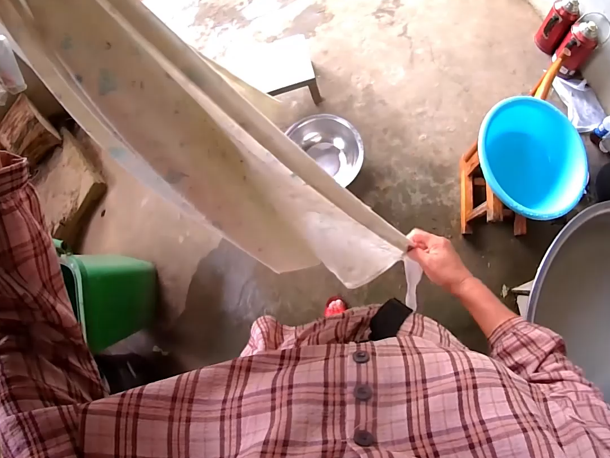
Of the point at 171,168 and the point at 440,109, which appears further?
the point at 440,109

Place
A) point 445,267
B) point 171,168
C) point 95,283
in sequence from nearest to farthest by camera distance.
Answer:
1. point 171,168
2. point 445,267
3. point 95,283

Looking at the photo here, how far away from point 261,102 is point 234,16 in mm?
1747

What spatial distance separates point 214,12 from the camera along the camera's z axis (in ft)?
6.048

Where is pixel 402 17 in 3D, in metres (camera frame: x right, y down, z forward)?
(0.491, -1.138, 1.565)

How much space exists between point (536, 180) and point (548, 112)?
0.710ft

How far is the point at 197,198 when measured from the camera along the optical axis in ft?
1.184

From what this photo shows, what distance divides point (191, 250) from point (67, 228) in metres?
0.828

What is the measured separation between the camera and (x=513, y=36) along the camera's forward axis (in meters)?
1.427

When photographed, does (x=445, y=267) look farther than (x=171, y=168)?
Yes

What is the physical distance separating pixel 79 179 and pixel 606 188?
265.6 cm

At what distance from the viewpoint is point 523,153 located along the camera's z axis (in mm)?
863

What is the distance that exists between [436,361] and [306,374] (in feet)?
0.319

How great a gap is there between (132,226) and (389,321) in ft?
5.091

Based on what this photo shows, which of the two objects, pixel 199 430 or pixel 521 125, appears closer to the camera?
pixel 199 430

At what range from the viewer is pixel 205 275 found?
1.464 meters

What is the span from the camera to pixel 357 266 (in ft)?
2.399

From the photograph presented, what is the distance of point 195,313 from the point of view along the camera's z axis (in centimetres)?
146.9

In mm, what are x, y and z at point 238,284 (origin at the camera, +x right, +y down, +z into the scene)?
(-282, 233, 1437)

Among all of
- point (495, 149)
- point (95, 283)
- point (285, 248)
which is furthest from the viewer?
point (95, 283)

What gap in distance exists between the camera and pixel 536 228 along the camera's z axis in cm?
114.5

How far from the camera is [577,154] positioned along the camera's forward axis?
2.527 ft

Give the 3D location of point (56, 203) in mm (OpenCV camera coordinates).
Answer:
(-1468, -100, 1635)
